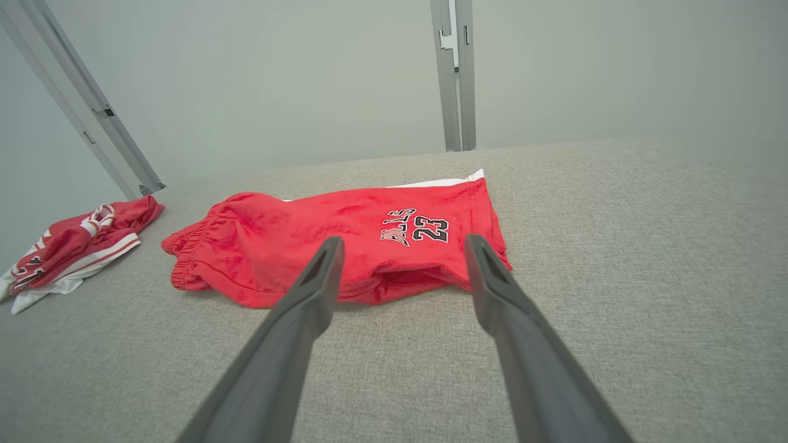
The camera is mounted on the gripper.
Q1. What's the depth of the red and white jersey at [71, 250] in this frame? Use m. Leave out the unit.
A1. 0.328

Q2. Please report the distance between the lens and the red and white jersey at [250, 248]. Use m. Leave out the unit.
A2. 0.263

